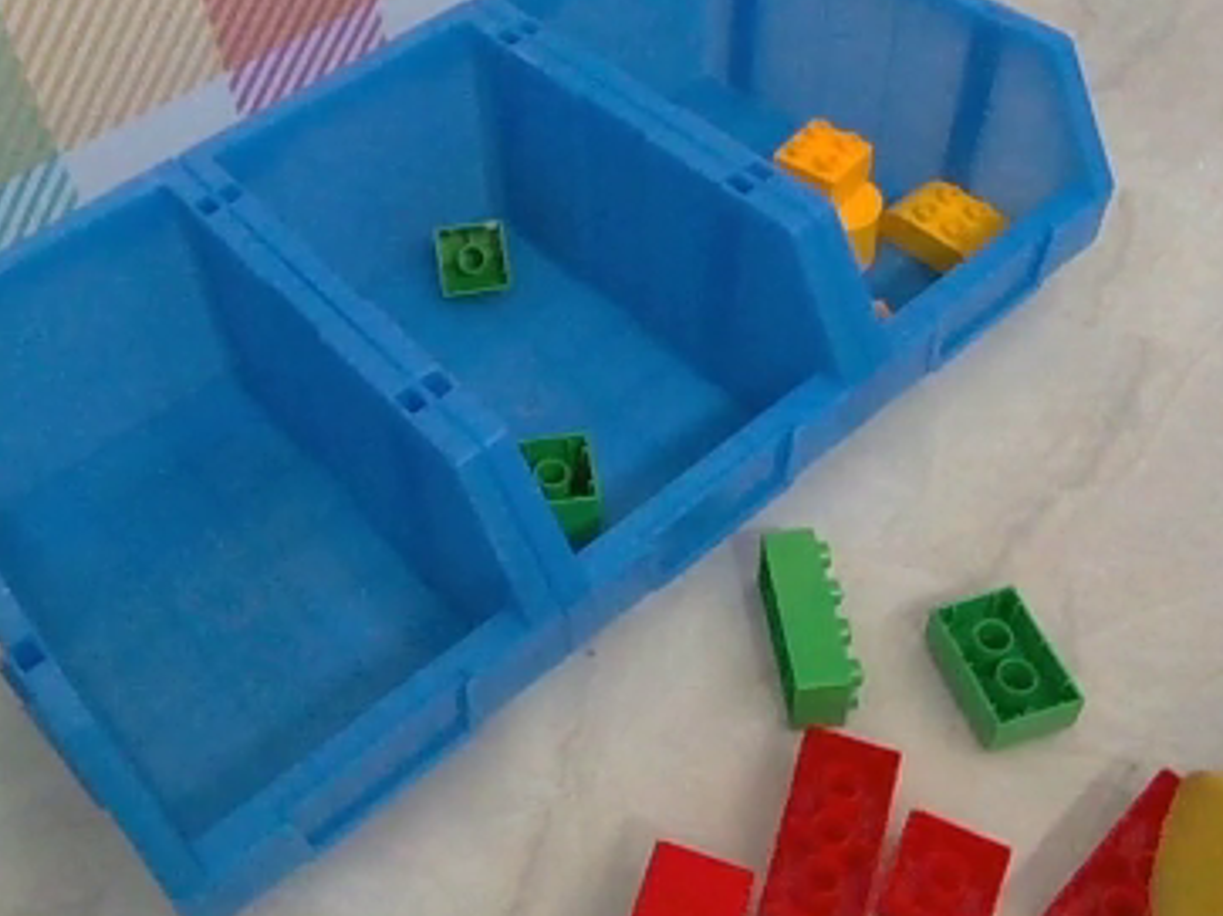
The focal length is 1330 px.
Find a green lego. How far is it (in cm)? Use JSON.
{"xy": [1018, 697], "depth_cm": 44.4}
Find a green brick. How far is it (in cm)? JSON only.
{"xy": [471, 251], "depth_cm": 61.8}
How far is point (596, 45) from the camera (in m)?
0.644
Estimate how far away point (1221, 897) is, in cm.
8.6
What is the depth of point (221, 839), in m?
0.405
